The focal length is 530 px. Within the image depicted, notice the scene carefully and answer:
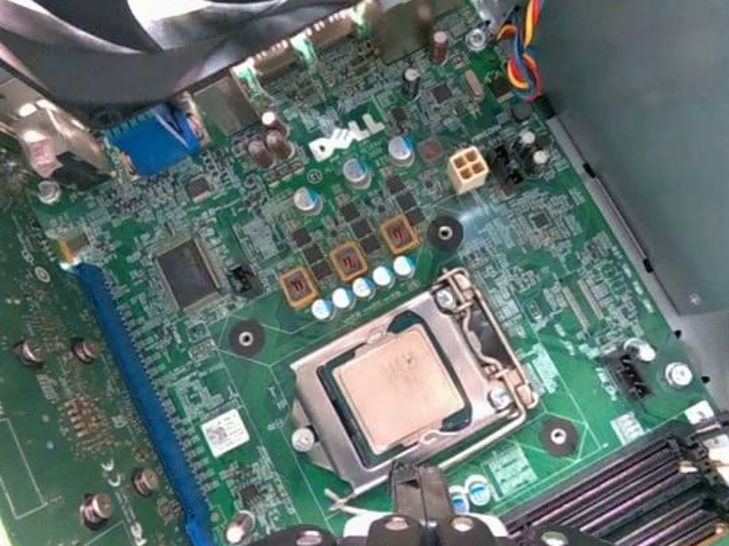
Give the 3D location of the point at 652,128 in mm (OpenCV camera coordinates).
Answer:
(81, -41, 144)

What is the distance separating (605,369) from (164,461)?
0.470ft

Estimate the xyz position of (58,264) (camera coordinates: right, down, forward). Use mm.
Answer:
(-96, -2, 168)

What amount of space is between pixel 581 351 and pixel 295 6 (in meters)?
0.134

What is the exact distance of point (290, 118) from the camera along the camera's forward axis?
189mm

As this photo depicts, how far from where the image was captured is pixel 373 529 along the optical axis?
0.314 ft

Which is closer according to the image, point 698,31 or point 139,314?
point 698,31

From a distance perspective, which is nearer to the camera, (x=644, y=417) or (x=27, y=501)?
(x=27, y=501)

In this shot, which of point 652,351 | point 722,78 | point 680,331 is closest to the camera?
point 722,78

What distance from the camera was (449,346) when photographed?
169 millimetres

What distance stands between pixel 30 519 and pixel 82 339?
0.190 ft

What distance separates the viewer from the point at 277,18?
136 millimetres

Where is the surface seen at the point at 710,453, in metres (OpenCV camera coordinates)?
(0.104, 0.054, 0.151)

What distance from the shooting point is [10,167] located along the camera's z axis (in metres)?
0.172

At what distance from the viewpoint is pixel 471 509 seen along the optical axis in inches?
6.50

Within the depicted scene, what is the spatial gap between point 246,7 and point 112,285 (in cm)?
10.4

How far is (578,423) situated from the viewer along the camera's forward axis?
168 millimetres

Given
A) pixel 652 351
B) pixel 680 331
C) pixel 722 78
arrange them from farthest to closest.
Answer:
pixel 680 331 > pixel 652 351 > pixel 722 78

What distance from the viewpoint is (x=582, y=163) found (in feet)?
0.613

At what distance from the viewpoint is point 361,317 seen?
17.5cm

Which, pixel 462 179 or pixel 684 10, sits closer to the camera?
pixel 684 10

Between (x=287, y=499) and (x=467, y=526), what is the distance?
0.090 meters

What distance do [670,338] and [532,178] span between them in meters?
0.070
